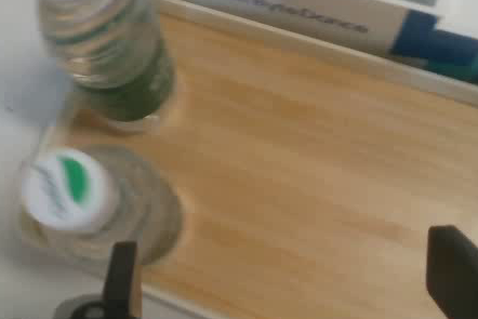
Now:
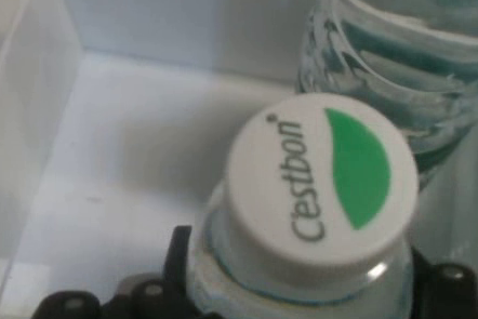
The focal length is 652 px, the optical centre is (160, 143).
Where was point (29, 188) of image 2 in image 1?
out of view
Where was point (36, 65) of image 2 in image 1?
out of view
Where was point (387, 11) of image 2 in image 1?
out of view
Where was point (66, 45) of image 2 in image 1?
out of view
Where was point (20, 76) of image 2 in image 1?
out of view
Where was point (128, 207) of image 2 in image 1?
out of view
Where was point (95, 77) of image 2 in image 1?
out of view
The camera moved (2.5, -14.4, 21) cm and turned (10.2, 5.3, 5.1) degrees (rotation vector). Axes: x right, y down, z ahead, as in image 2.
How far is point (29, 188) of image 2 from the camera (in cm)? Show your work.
Match in image 1: out of view, so can't triangulate
Depth: about 30.6 cm
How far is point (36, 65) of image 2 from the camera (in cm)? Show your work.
Match in image 1: out of view, so can't triangulate
Depth: about 28.4 cm
